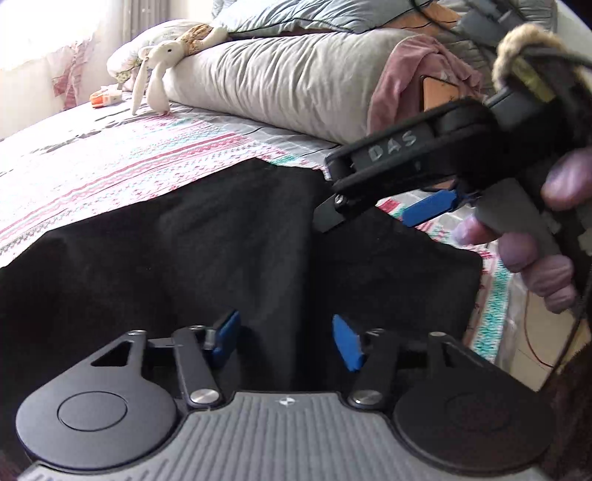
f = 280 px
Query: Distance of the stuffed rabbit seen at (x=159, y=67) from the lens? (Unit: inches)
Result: 20 in
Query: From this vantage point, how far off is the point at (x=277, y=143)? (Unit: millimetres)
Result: 400 mm
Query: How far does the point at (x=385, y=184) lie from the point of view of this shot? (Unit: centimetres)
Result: 11 cm
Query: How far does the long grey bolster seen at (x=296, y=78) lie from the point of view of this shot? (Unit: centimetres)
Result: 35 cm
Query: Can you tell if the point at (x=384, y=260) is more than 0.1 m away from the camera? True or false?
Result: true
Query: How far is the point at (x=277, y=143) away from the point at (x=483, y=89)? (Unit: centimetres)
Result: 57 cm
